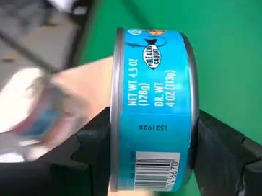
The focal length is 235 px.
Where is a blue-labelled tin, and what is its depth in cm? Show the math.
Position in the image: (151, 109)
Endpoints: (110, 109), (198, 110)
Size in the image = √((198 - 110)² + (110 - 109)²) = 88 px
Actual size ≈ 3.4 cm
Distance = focal length × actual size / size in the image = 235 × 3.4 / 88 = 9.1 cm
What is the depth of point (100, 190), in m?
0.063
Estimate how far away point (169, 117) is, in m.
0.088
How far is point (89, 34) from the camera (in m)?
0.492
